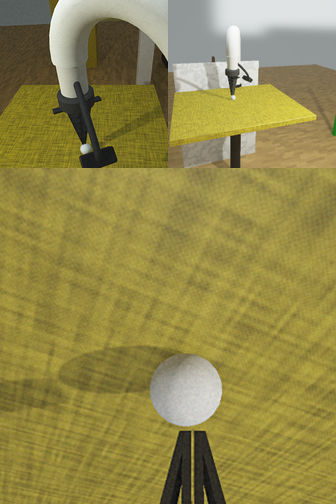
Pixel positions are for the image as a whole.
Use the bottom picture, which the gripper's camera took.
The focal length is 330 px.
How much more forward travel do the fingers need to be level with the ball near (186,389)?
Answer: Around 1.2 cm to go.
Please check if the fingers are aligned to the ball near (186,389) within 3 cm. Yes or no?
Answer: yes
